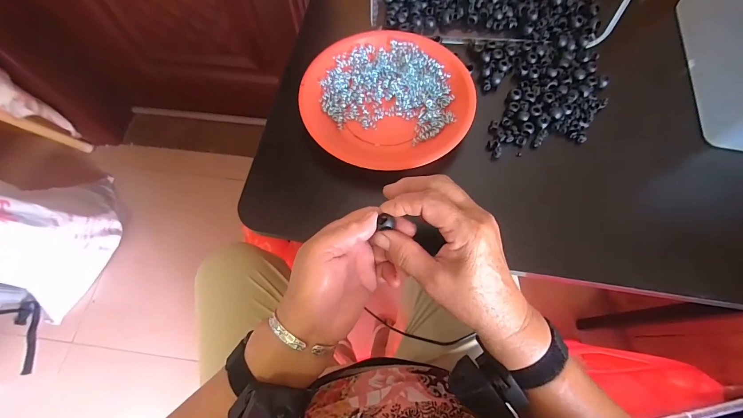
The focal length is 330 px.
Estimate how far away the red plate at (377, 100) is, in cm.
38.3
